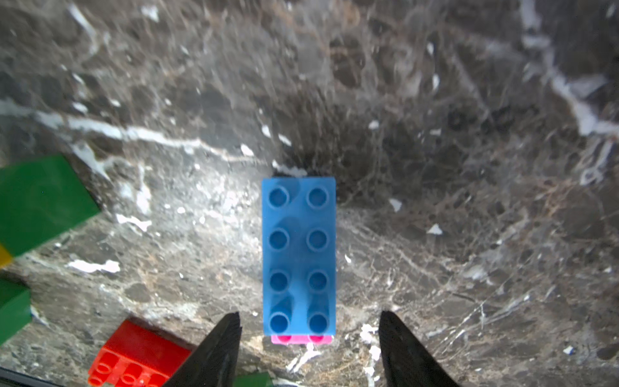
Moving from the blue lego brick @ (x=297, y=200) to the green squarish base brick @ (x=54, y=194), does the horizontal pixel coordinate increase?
no
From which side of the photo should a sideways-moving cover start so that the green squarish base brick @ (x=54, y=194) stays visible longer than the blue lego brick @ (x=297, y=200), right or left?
right
